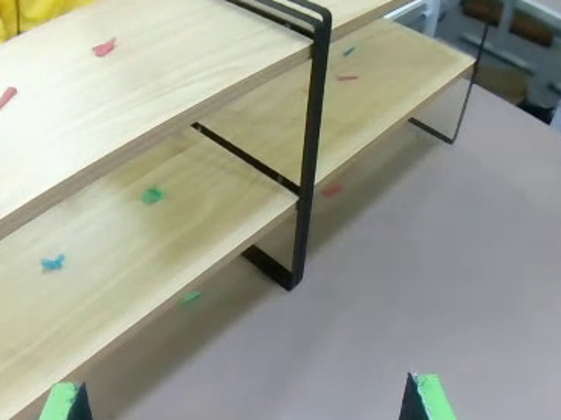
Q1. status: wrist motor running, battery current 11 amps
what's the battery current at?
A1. 11 amps

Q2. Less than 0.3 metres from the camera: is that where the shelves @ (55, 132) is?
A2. No.

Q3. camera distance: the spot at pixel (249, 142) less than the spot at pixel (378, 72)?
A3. Yes.

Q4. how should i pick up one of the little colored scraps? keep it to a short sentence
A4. pinch it gently from above and go slowly so you don't bump the shelf or its frame.

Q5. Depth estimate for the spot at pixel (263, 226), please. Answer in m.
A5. 0.597 metres.

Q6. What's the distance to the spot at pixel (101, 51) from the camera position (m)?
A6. 0.472 metres.

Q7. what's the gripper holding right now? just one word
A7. nothing

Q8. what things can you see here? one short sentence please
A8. there's a wooden shelf unit with a black metal frame, some small red, green and blue scraps, and two green gripper tips.

